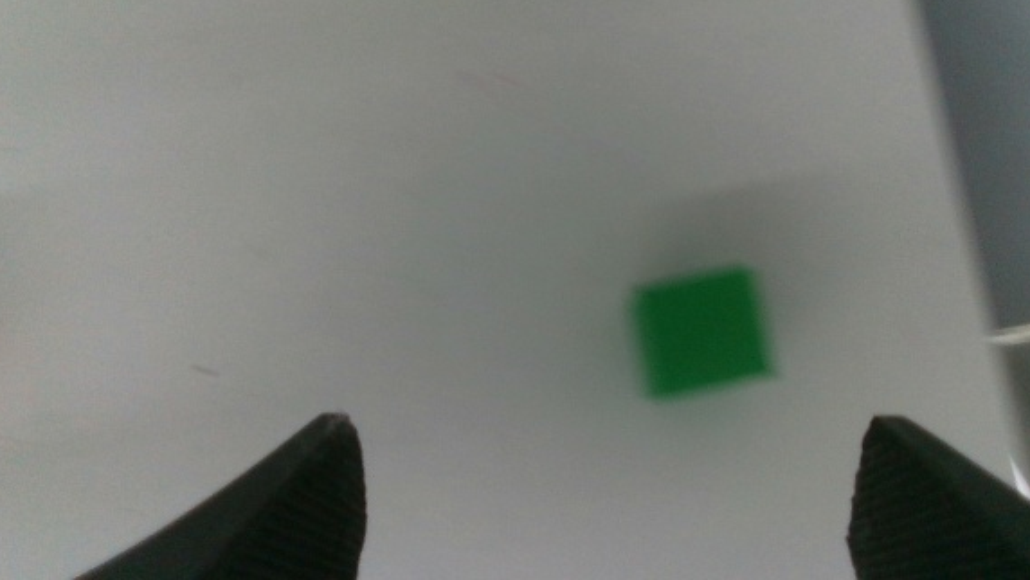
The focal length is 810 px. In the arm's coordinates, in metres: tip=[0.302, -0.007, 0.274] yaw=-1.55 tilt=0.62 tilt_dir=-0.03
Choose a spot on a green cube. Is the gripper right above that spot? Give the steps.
Green cube: pixel (701, 330)
Where the gripper would land: (559, 480)
Error right in the picture ~ 0.057 m
Error up in the picture ~ 0.060 m
Picture right, in the arm's axes = (cos(yaw), sin(yaw)) = (cos(-1.55), sin(-1.55)) = (0.021, -1.000)
Picture up, in the arm's axes = (-sin(yaw), cos(yaw)) = (1.000, 0.021)
Move = error right * picture right + error up * picture up = 0.057 * (0.021, -1.000) + 0.060 * (1.000, 0.021) = (0.061, -0.056) m
New position = tip + move = (0.302, -0.007) + (0.061, -0.056) = (0.363, -0.063) m
Distance to move = sqrt(0.061**2 + (-0.056)**2) = 0.083 m
Lined up (within 0.02 m)? 0.083 >= 0.02, so no
